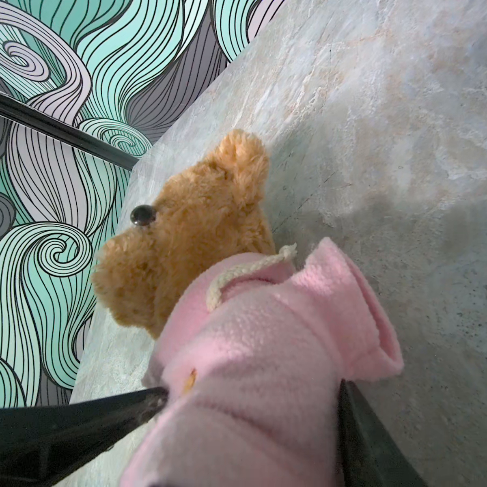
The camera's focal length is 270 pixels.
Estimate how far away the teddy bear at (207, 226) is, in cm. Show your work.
True size ~ 11.8 cm
Opposite edges: (103, 305), (265, 183)
Size in the image = sqrt((265 - 103)**2 + (305 - 183)**2) = 203 px
Distance from the camera = focal length * true size / size in the image = 270 * 11.8 / 203 = 15.7 cm
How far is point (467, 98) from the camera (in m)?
0.152
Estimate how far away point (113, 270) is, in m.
0.155
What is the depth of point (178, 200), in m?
0.173
